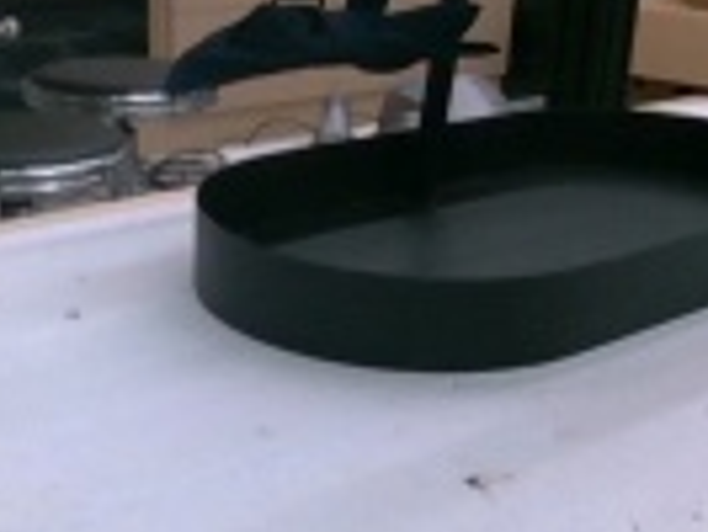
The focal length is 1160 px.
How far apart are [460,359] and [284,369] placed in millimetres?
52

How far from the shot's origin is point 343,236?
46.6cm

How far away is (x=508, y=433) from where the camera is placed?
0.31 m

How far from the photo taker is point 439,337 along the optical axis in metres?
0.35

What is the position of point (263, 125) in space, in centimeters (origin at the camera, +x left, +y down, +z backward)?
(25.0, -37.5, -311.5)

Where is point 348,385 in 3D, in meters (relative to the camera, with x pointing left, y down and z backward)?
(0.002, 0.035, -0.337)

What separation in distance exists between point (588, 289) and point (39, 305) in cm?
17.8

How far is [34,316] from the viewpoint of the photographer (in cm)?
37.3

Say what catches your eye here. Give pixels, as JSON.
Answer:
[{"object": "tray", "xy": [529, 247]}]

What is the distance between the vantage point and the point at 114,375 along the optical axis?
33.6 centimetres

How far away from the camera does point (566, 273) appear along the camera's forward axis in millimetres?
352

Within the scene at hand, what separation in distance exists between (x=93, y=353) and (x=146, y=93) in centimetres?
151.6

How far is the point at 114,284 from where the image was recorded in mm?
404

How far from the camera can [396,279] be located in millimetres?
340

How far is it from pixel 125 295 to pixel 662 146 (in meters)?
0.29
